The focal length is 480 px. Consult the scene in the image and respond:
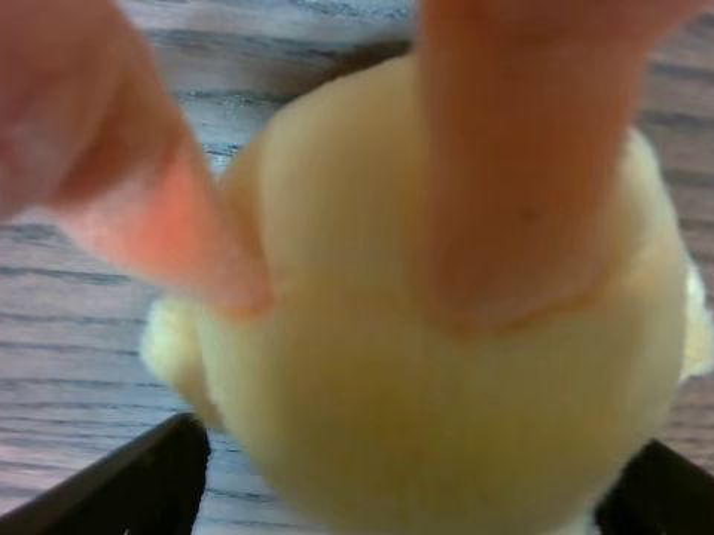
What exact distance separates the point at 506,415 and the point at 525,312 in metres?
0.016

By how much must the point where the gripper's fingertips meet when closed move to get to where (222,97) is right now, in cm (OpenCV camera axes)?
(-3.3, -6.9, 0.3)

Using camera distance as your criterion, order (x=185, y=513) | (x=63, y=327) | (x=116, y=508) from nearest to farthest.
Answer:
(x=116, y=508) → (x=185, y=513) → (x=63, y=327)

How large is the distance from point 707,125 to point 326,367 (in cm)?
9.7

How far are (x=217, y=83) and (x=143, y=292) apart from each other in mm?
48

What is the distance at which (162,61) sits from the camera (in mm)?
96

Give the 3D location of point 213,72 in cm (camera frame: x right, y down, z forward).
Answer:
(-2.8, -3.9, 9.7)

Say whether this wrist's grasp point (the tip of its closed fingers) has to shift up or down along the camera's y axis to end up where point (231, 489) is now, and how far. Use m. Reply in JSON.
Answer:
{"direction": "down", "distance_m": 0.024}

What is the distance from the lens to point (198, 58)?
0.096 meters

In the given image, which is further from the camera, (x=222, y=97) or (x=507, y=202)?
(x=222, y=97)

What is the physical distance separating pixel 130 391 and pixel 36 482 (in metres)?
0.037

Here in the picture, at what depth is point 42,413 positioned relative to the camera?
0.120 meters

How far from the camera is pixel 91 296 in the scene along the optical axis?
111 mm

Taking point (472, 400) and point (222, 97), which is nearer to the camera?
point (472, 400)

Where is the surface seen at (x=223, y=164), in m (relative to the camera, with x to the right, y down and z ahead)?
(-0.027, -0.021, 0.102)

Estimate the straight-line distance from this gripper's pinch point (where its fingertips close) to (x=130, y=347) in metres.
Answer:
0.064

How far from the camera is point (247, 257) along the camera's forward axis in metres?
0.077

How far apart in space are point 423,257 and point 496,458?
1.28 inches

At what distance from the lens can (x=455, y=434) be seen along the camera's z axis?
0.072 meters

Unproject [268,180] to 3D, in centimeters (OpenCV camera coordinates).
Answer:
(-1.5, -1.5, 8.2)

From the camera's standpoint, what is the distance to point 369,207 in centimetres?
7.9

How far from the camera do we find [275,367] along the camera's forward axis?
0.250ft

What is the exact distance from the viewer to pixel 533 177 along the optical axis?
7.8 centimetres

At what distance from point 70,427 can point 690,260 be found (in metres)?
0.156

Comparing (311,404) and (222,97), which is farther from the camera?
(222,97)

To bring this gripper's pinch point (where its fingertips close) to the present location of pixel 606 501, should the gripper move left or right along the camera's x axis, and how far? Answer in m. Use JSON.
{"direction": "right", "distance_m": 0.037}

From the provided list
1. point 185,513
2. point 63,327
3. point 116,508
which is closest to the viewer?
point 116,508
